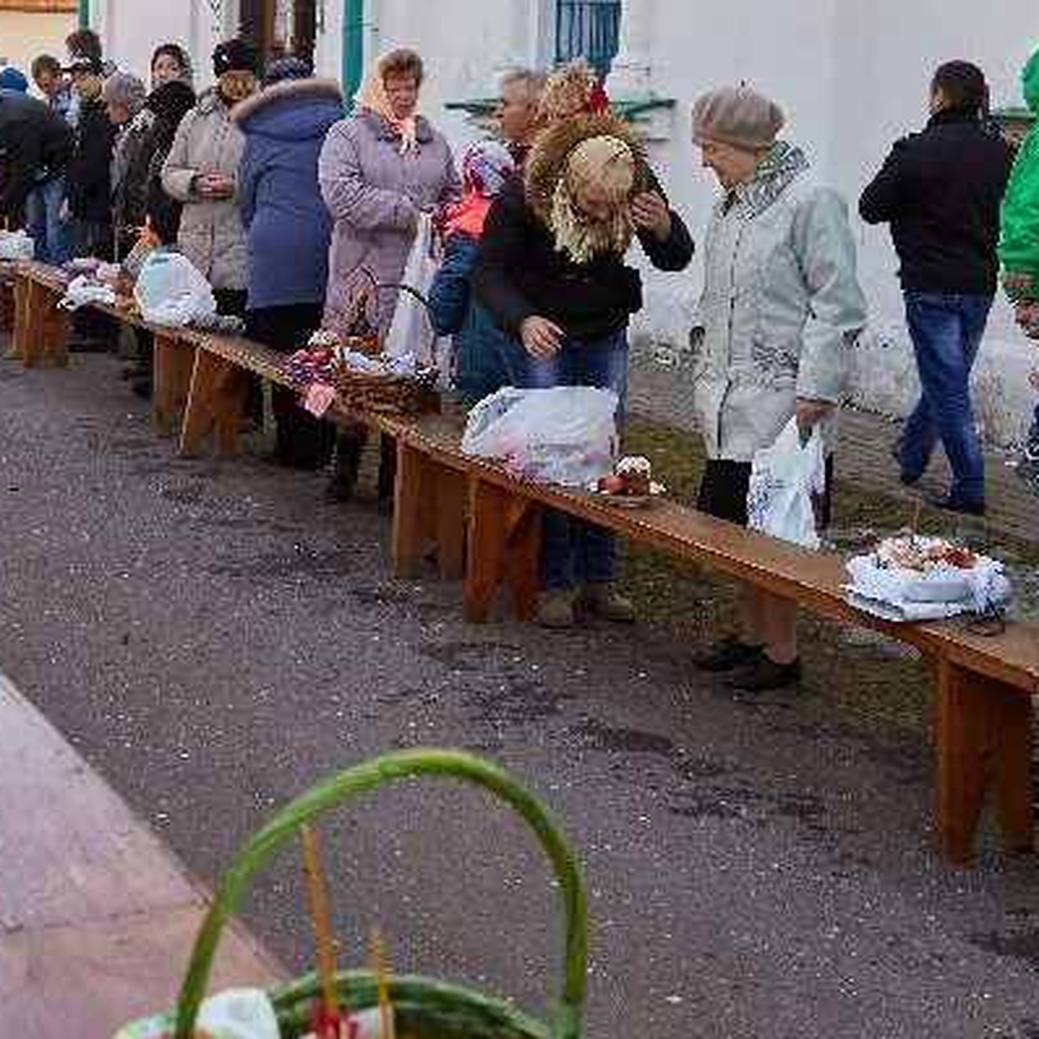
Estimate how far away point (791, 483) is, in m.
5.852
